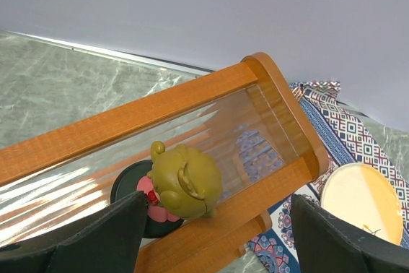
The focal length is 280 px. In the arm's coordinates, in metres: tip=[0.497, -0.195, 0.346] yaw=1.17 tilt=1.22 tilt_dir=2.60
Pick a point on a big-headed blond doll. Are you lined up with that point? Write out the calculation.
Big-headed blond doll: at (185, 181)
Where the gripper would land if lowered straight down: (218, 199)
Offset right in the image ≈ -0.022 m
Offset up in the image ≈ 0.005 m
Image right, in the arm's axes = (cos(yaw), sin(yaw)) = (cos(1.17), sin(1.17)) = (0.390, 0.921)
Image up, in the arm's axes = (-sin(yaw), cos(yaw)) = (-0.921, 0.390)
Move = offset right × image right + offset up × image up = -0.022 × (0.390, 0.921) + 0.005 × (-0.921, 0.390) = (-0.013, -0.018) m
Target = tip + move = (0.497, -0.195) + (-0.013, -0.018) = (0.484, -0.213) m
Length of the move = √((-0.013)² + (-0.018)²) = 0.022 m
Lined up (within 0.02 m)? 0.022 ≥ 0.02, so no
